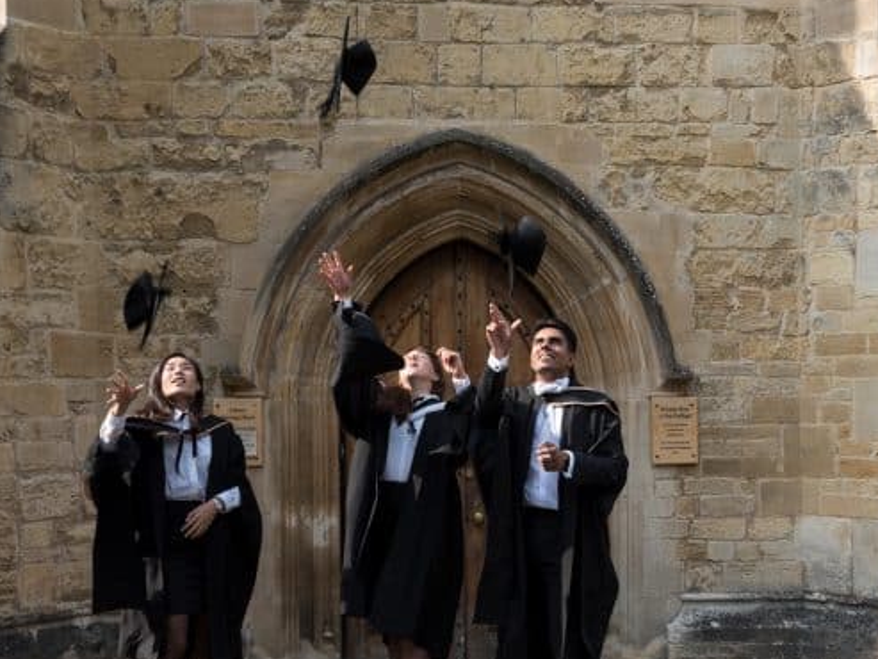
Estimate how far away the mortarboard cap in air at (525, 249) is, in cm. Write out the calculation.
Endpoints: (528, 216), (528, 275)
Physical size ~ 28.4 cm
Size in the image = 275 - 216 = 59 px
Focal length ~ 1130 px
Distance from the camera = focal length * physical size / size in the image = 1130 * 28.4 / 59 = 543.9 cm
